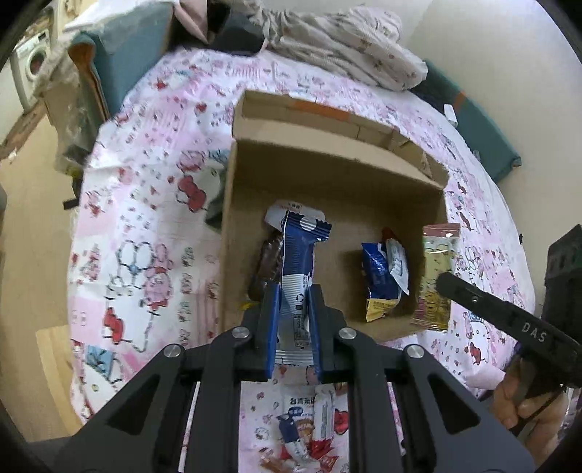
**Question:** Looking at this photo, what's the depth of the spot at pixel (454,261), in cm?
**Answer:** 15.3 centimeters.

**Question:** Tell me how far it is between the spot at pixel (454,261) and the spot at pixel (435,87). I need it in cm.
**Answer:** Roughly 136.1 centimeters.

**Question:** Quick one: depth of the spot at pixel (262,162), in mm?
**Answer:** 225 millimeters.

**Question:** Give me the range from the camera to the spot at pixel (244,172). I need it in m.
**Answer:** That's 0.242 meters.

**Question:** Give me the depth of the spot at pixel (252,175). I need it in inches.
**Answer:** Roughly 9.9 inches.

